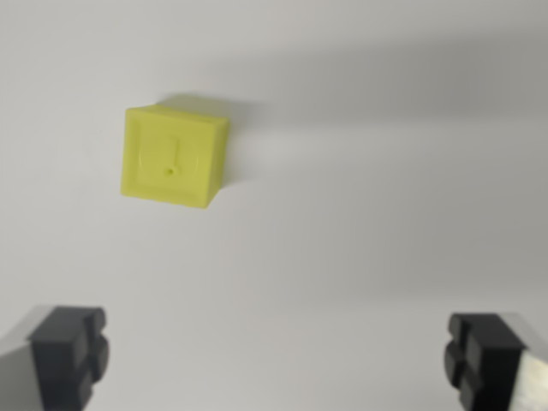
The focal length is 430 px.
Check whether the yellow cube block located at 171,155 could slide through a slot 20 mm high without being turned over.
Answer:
no
